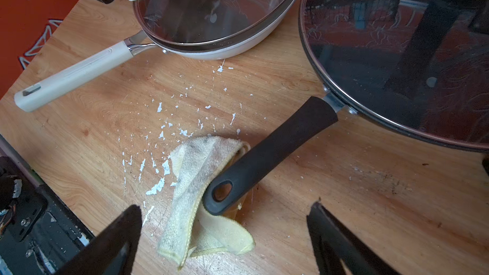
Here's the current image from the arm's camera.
(1) Looking at this frame, how far are the fingertips from the cloth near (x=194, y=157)?
Solution: 17.9 centimetres.
(2) I need to know whether the black handle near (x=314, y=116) is less than 7 centimetres from the hand's fingertips.
Solution: No.
(3) State the lateral offset of the wooden board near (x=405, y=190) with respect to the gripper tips.
Solution: 22.6 centimetres right.
